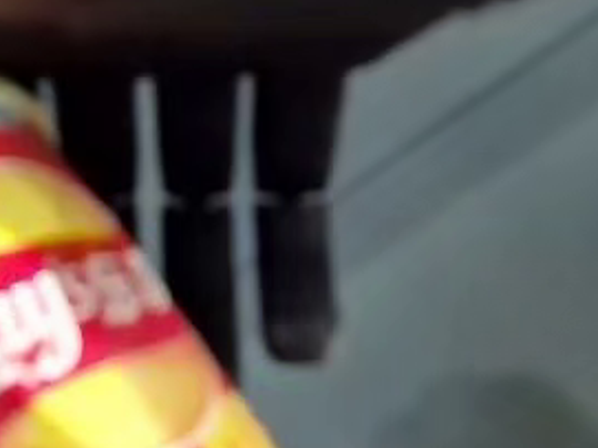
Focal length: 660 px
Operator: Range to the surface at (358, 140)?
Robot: 35.4 centimetres from the camera.
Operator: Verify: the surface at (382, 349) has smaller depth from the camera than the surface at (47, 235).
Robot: nope
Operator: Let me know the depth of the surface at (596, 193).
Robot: It's roughly 35.3 centimetres from the lens.
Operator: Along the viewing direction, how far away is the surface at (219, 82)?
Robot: The depth is 9.8 centimetres.
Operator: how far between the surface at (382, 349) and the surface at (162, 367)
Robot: 31.6 centimetres
